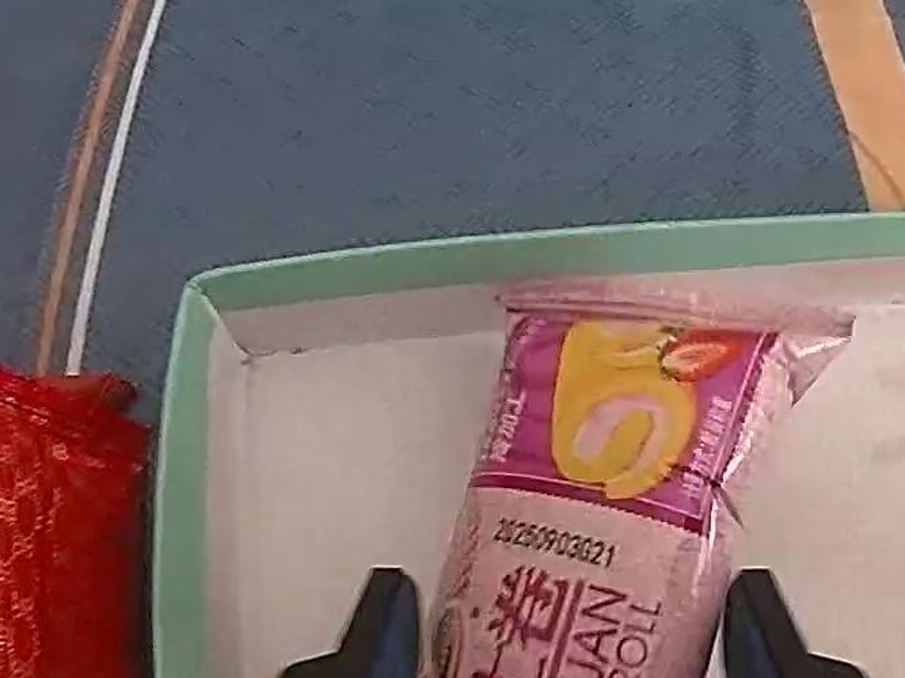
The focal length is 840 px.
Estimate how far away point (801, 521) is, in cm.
16.0
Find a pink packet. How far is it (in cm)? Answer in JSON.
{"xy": [586, 570], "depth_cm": 11.4}
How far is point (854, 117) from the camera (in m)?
0.204
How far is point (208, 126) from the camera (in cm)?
19.3
